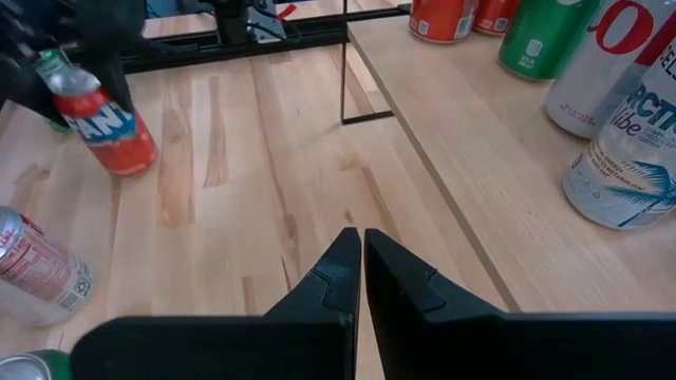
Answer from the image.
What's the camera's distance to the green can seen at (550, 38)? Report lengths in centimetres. About 27.9 cm.
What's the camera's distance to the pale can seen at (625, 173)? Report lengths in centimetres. About 18.8 cm.
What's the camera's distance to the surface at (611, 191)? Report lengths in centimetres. About 19.8 cm.
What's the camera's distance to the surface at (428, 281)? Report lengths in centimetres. About 7.1 cm.
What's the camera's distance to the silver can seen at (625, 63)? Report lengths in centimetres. About 21.7 cm.
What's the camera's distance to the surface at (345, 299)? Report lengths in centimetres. About 6.3 cm.
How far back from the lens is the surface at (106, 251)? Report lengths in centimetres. About 36.5 cm.
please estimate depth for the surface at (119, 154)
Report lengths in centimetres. About 38.4 cm.
